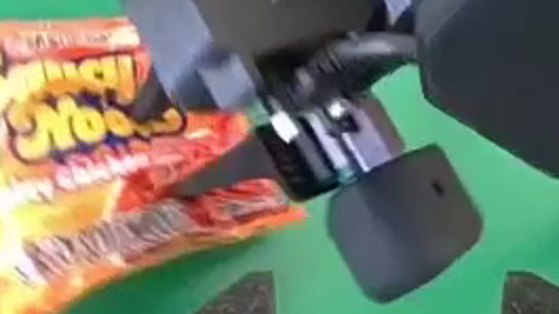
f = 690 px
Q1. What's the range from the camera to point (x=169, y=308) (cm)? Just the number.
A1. 29.6

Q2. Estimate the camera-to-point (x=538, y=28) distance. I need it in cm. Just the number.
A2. 11.5

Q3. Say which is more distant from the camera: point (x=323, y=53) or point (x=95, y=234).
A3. point (x=95, y=234)

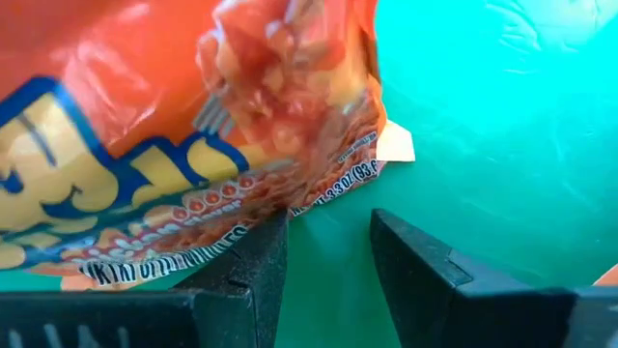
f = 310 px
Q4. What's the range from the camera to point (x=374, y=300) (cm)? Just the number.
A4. 10.9

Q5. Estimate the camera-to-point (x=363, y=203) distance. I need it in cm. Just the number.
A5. 11.9

